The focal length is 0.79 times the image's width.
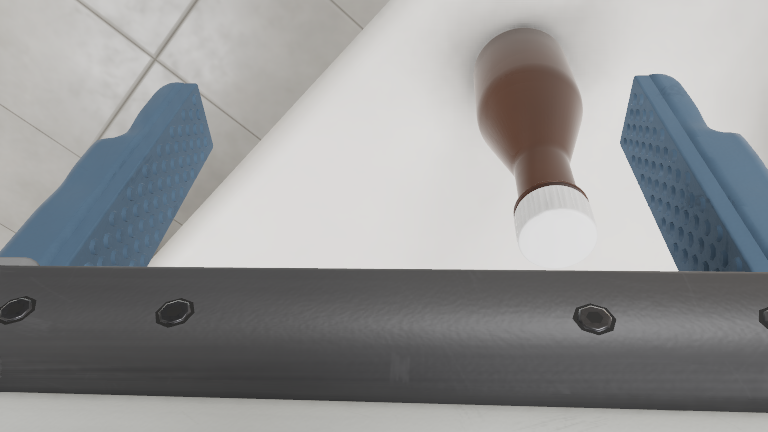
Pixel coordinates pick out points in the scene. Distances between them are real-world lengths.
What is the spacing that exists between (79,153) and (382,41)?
1.152 metres

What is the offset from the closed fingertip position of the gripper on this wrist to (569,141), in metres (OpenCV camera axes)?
(0.078, -0.006, 0.115)

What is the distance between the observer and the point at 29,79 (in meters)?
1.209

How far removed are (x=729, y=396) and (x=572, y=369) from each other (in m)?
0.015

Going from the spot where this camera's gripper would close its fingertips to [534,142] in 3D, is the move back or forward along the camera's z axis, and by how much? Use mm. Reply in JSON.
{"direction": "forward", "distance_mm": 108}

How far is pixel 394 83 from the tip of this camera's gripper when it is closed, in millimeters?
218

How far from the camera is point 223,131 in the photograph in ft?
4.080

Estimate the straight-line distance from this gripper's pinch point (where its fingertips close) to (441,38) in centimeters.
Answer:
20.8

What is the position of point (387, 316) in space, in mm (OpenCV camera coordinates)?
(0, 12, 73)

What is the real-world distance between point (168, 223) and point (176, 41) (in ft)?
3.601

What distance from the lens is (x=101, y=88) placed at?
120.8 centimetres

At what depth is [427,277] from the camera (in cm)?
7.8

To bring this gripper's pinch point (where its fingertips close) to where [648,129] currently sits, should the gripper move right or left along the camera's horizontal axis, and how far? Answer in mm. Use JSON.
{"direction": "right", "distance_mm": 54}

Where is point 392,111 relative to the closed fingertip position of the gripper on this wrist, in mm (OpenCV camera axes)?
(-2, -39, 222)

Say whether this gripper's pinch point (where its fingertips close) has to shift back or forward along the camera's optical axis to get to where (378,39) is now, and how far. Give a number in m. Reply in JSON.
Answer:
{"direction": "forward", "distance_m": 0.199}

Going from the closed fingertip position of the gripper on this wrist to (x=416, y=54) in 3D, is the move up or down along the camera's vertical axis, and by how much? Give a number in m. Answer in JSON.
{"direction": "up", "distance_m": 0.068}

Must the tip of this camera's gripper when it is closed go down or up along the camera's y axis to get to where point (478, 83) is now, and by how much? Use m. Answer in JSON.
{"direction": "up", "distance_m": 0.044}

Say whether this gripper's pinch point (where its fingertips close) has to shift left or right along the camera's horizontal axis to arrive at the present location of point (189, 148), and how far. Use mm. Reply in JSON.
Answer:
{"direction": "left", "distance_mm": 56}

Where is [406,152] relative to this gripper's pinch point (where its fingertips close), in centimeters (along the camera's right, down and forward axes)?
(0.8, -1.4, 24.0)

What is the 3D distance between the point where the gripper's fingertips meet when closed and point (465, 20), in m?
0.206
